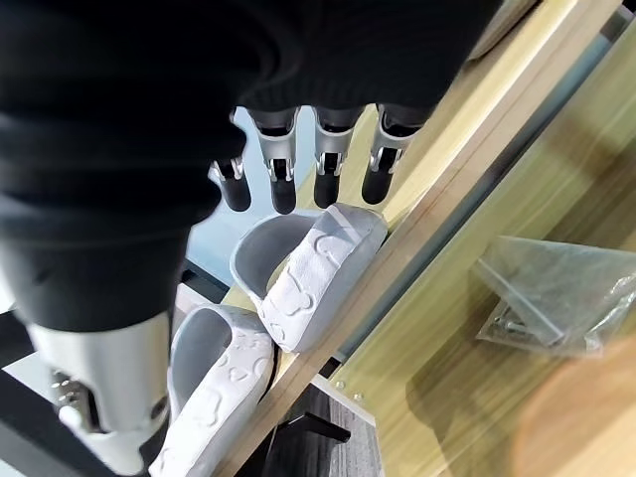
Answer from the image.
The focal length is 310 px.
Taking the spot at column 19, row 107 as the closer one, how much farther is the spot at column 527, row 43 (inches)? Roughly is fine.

That's about 4 inches.

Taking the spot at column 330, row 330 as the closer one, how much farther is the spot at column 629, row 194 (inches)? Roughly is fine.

That's about 6 inches.

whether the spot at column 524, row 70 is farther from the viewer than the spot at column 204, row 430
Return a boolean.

False

